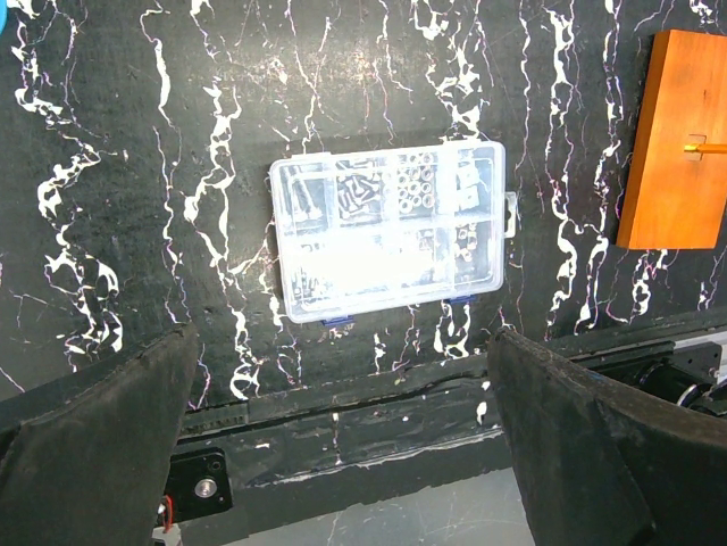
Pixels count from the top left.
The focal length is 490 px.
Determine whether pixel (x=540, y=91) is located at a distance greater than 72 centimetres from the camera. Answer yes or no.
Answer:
No
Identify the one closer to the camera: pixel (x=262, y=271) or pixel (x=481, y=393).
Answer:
Pixel (x=262, y=271)
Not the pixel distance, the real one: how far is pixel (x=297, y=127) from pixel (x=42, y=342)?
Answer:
Around 27.8 centimetres
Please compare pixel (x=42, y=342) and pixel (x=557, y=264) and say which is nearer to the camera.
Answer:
Pixel (x=42, y=342)
